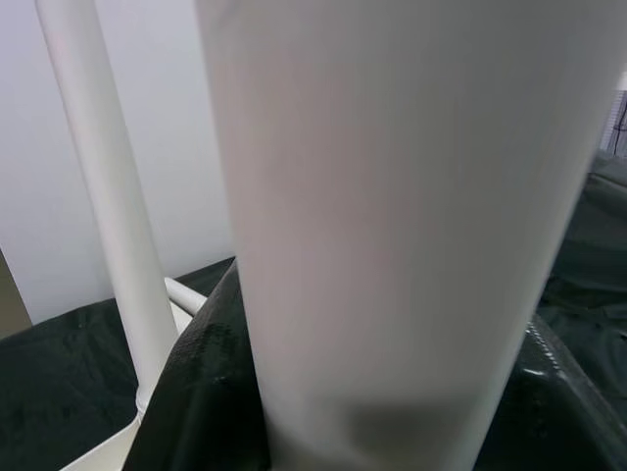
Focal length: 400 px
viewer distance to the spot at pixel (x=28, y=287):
18.0 in
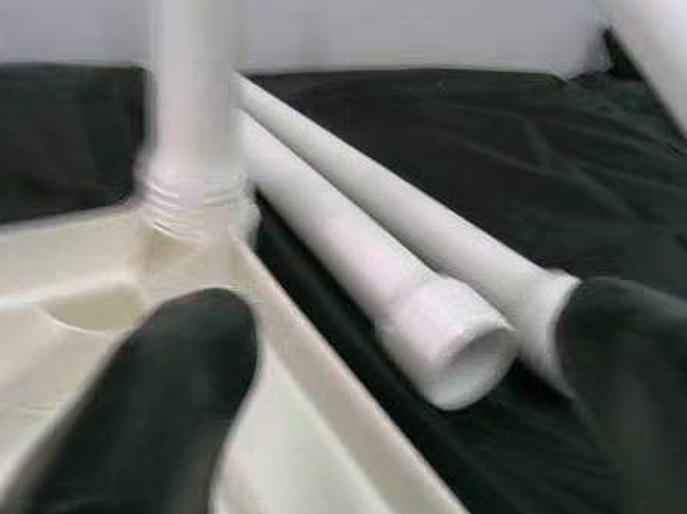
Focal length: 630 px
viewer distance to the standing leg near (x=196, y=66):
9.0 in
